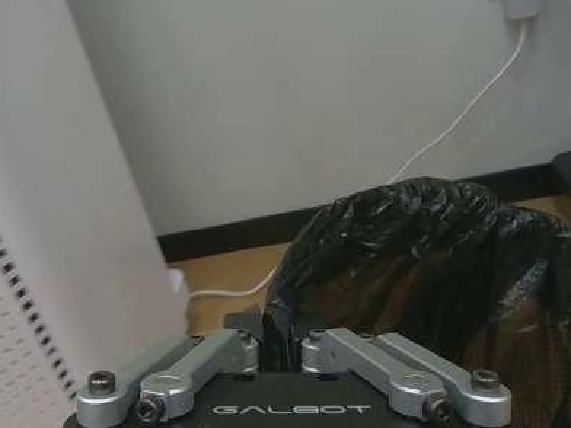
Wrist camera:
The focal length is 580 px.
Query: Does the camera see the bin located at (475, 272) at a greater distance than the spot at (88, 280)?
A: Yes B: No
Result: B
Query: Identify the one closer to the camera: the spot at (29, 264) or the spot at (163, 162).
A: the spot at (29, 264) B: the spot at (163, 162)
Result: A
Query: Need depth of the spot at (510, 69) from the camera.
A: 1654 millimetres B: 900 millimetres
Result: B
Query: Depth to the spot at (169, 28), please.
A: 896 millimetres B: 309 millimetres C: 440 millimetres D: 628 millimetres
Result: A
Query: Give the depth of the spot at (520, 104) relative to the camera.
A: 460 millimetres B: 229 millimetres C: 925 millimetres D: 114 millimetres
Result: C
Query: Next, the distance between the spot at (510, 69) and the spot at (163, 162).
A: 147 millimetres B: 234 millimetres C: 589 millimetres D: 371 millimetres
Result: C
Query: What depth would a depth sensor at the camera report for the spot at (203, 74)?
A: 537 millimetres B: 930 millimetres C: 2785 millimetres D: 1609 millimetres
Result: B
